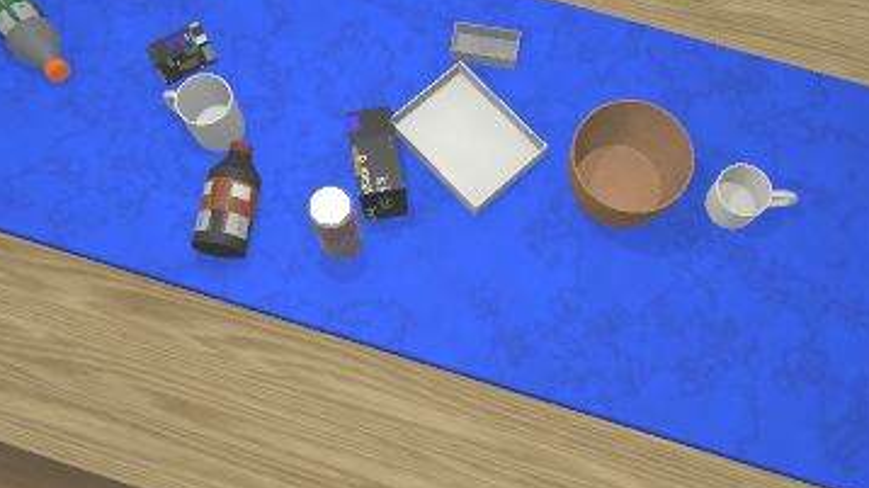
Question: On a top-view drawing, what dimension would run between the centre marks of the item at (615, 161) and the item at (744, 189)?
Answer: Around 15.2cm.

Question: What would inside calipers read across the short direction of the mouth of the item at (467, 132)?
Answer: Around 12.5cm.

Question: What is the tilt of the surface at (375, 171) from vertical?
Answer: Around 90 degrees.

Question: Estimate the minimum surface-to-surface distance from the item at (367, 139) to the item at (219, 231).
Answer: Around 12.2cm.

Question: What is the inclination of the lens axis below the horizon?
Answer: Around 73 degrees.

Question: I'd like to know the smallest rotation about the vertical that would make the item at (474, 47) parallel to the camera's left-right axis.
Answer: Around 10 degrees.

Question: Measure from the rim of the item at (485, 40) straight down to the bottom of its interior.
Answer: Around 2.5cm.

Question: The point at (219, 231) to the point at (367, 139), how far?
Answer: Around 21.3cm.

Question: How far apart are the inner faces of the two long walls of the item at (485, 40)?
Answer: Around 4.2cm.

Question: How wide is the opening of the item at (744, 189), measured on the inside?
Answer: Around 6.6cm.

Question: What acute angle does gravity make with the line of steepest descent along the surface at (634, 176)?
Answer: Around 90 degrees.

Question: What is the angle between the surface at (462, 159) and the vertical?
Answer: Around 90 degrees.

